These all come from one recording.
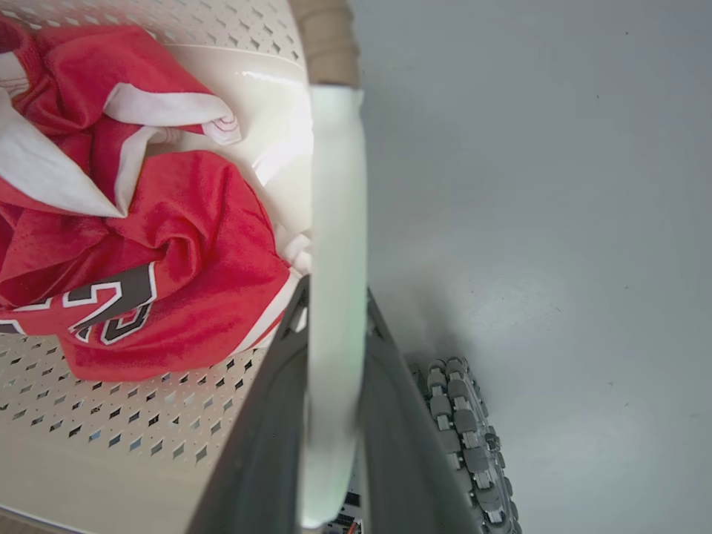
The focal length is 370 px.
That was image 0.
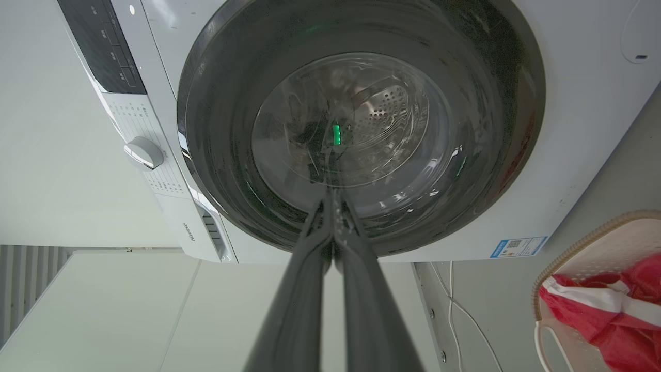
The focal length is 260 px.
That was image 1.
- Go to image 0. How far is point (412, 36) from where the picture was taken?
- 387 millimeters
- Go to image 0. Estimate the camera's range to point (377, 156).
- 427 millimeters
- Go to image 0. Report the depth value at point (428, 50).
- 390 millimeters
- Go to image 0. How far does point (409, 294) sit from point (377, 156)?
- 176 millimeters
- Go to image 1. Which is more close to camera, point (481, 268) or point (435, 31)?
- point (435, 31)
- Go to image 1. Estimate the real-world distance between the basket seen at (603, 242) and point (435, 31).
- 363 millimeters
